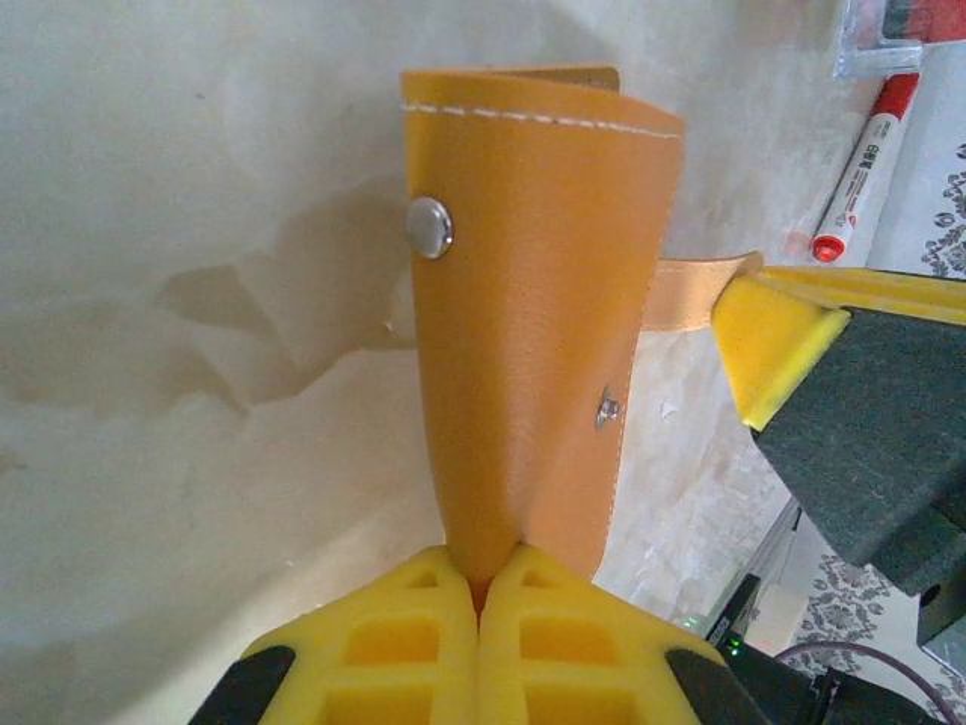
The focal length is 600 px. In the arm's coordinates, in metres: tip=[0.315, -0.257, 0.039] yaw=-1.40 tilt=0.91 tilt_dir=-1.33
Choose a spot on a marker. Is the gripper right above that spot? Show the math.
Marker: pixel (873, 159)
Spot straight below the gripper: (376, 526)
Error right in the picture ≈ 0.361 m
Error up in the picture ≈ 0.048 m
Picture right, in the arm's axes = (cos(yaw), sin(yaw)) = (cos(-1.40), sin(-1.40)) = (0.170, -0.985)
Picture up, in the arm's axes = (-sin(yaw), cos(yaw)) = (0.985, 0.170)
Move = error right · picture right + error up · picture up = 0.361 · (0.170, -0.985) + 0.048 · (0.985, 0.170) = (0.109, -0.347) m
New position = tip + move = (0.315, -0.257) + (0.109, -0.347) = (0.424, -0.604) m
Length of the move = √(0.109² + (-0.347)²) = 0.364 m
Lined up (within 0.02 m)? 0.364 ≥ 0.02, so no
